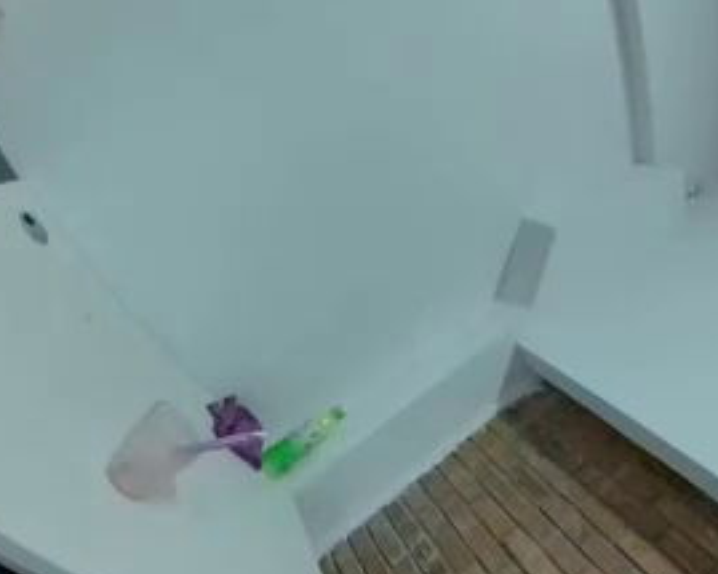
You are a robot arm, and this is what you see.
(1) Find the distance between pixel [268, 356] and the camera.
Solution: about 911 millimetres
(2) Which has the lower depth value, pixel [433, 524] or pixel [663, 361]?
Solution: pixel [663, 361]
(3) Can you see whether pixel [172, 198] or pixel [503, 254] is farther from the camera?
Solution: pixel [503, 254]
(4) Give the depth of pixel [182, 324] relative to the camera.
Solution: about 835 millimetres
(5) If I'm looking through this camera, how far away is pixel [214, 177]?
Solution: about 790 millimetres
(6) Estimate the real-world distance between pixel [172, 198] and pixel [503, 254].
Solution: about 751 millimetres
